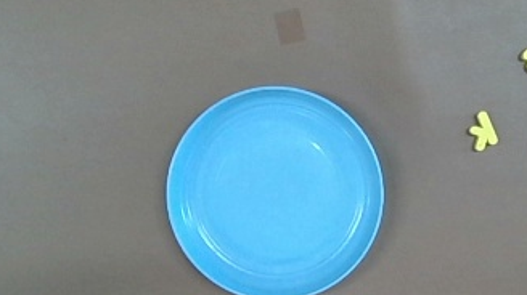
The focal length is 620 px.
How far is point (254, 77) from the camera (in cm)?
58.1
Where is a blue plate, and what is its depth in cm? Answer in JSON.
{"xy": [275, 181], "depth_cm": 58.7}
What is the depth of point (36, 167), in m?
0.59
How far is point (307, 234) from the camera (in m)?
0.59
